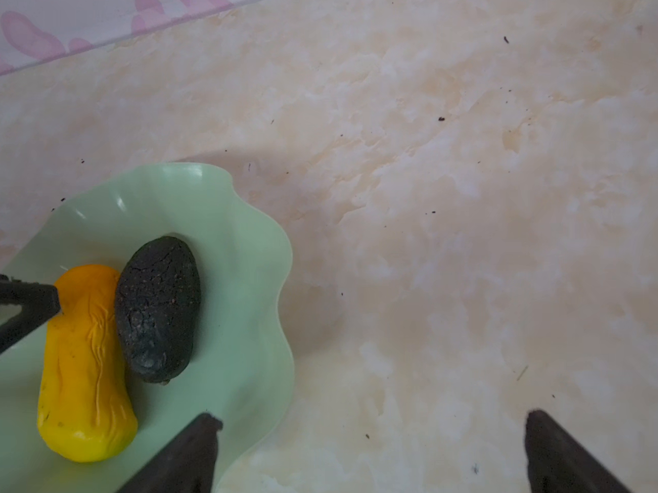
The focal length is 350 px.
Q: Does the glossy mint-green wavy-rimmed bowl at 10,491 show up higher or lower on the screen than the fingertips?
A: Lower.
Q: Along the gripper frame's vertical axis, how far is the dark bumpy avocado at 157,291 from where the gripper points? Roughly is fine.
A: 0.04 meters down.
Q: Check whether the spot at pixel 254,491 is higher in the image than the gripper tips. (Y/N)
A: N.
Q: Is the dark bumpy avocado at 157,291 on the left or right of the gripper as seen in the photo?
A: Left.
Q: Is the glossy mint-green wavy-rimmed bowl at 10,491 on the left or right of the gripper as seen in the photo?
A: Left.
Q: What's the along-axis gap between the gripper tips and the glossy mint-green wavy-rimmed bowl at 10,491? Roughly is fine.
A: Approx. 0.05 meters.
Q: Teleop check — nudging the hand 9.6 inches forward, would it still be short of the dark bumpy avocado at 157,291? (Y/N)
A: N.
